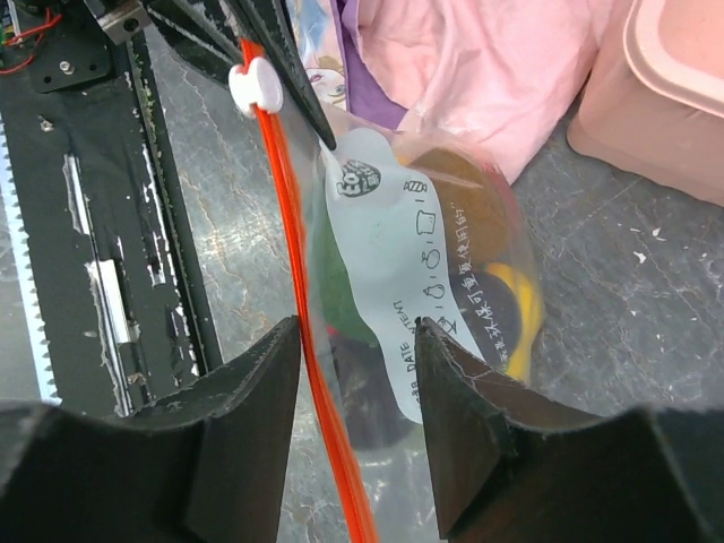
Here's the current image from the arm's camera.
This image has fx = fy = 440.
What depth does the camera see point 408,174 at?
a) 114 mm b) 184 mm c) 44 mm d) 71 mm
b

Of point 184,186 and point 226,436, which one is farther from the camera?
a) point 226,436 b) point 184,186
b

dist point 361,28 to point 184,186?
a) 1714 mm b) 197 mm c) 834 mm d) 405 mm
b

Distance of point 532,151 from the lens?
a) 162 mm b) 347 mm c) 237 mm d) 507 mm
b

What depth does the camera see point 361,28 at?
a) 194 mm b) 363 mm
b

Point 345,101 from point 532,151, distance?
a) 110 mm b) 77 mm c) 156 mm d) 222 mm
c

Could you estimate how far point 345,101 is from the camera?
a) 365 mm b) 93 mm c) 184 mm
a

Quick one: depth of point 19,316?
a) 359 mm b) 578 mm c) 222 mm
a

